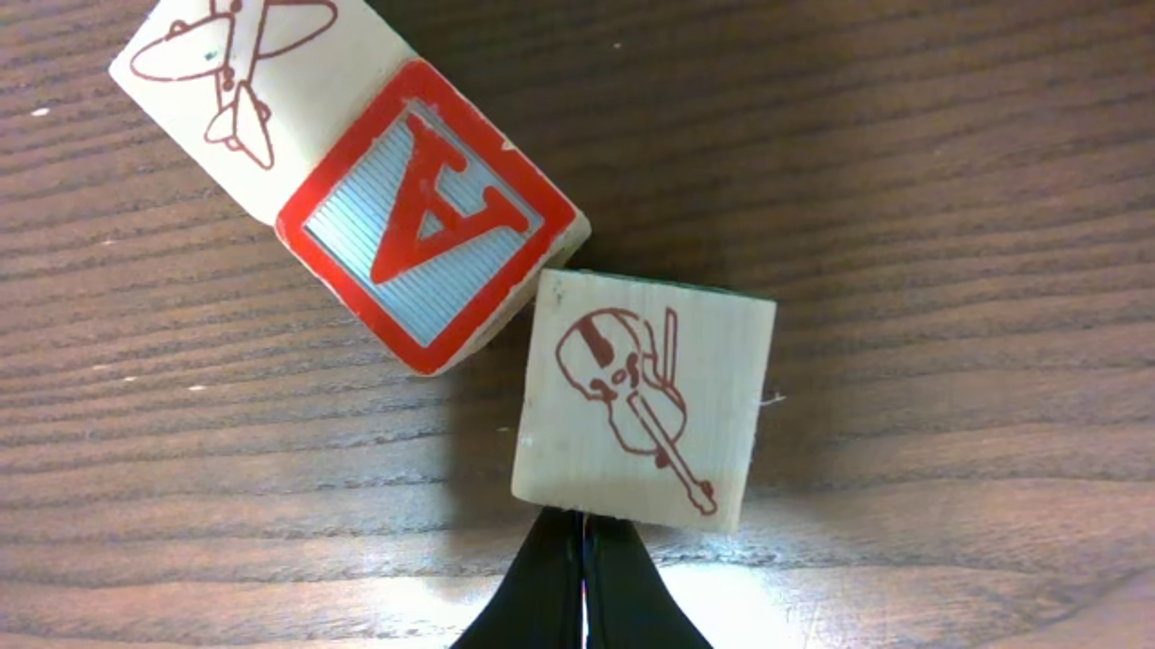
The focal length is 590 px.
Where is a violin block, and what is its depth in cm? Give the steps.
Position in the image: (646, 348)
Opposite edges: (623, 517), (659, 283)
Apparent span = sqrt((659 - 623)^2 + (517 - 283)^2) = 237 px
Real span ≈ 3.0 cm
Depth = focal length * real span / apparent span = 590 * 3.0 / 237 = 7.5 cm
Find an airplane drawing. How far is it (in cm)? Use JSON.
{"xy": [249, 29], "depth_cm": 7.3}
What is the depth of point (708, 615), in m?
0.106
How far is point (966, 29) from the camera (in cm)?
9.4
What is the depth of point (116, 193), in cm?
10.8
